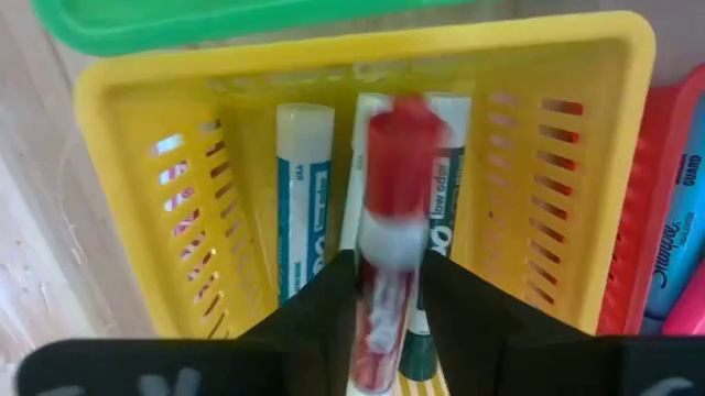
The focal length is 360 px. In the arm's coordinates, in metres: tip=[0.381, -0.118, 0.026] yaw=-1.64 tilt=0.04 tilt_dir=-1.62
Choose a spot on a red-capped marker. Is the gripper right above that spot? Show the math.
Red-capped marker: at (388, 220)
Spot straight below the gripper: (388, 260)
Offset right in the picture ≈ -0.003 m
Offset up in the picture ≈ 0.022 m
Picture right, in the arm's axes = (cos(yaw), sin(yaw)) = (cos(-1.64), sin(-1.64)) = (-0.069, -0.998)
Picture up, in the arm's axes = (-sin(yaw), cos(yaw)) = (0.998, -0.069)
Move = offset right × picture right + offset up × picture up = -0.003 × (-0.069, -0.998) + 0.022 × (0.998, -0.069) = (0.022, 0.001) m
New position = tip + move = (0.381, -0.118) + (0.022, 0.001) = (0.403, -0.117) m
Distance to move = √(0.022² + 0.001²) = 0.022 m
Lined up (within 0.02 m)? 0.022 ≥ 0.02, so no
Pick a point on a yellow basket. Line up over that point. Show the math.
Yellow basket: at (133, 209)
Spot straight below the gripper: (388, 260)
Offset right in the picture ≈ -0.059 m
Offset up in the picture ≈ 0.027 m
Picture right, in the arm's axes = (cos(yaw), sin(yaw)) = (cos(-1.64), sin(-1.64)) = (-0.069, -0.998)
Picture up, in the arm's axes = (-sin(yaw), cos(yaw)) = (0.998, -0.069)
Move = offset right × picture right + offset up × picture up = -0.059 × (-0.069, -0.998) + 0.027 × (0.998, -0.069) = (0.031, 0.057) m
New position = tip + move = (0.381, -0.118) + (0.031, 0.057) = (0.412, -0.061) m
Distance to move = √(0.031² + 0.057²) = 0.065 m
Already lined up (within 0.02 m)? 0.065 ≥ 0.02, so no
